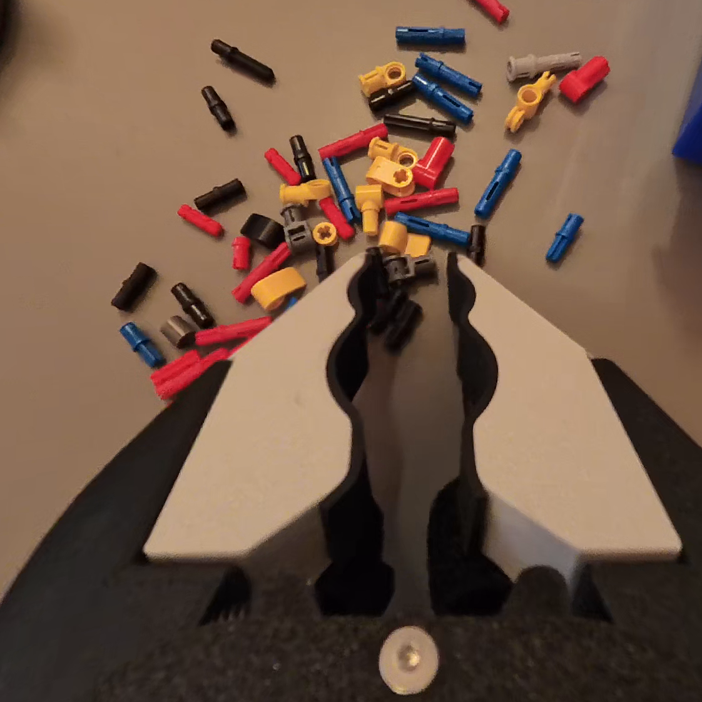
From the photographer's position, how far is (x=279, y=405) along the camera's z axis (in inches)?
3.46

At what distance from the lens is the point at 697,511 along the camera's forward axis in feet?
0.209

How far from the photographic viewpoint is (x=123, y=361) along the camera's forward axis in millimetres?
170

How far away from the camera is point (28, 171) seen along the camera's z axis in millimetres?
187

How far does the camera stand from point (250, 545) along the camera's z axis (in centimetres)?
6.8

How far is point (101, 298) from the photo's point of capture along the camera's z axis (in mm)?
175

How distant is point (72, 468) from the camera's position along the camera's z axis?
168 millimetres

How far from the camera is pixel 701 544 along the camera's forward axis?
0.198 ft

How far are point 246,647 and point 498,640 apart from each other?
1.00 inches

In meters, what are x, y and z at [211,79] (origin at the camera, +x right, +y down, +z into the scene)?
(-0.047, -0.097, 0.179)

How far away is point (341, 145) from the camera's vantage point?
0.527ft

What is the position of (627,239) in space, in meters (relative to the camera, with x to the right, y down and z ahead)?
(0.087, -0.035, 0.143)

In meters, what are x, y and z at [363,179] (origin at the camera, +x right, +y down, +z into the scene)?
(0.005, -0.058, 0.163)

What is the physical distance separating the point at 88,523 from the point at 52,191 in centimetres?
15.0
